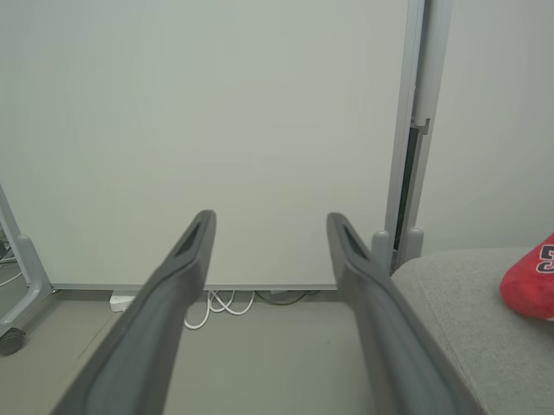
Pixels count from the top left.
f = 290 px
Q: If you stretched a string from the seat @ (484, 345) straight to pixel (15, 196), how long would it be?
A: 97.0 centimetres
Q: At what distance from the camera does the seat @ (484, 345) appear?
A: 26.5 centimetres
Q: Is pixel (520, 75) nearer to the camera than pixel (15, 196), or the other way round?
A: pixel (520, 75)
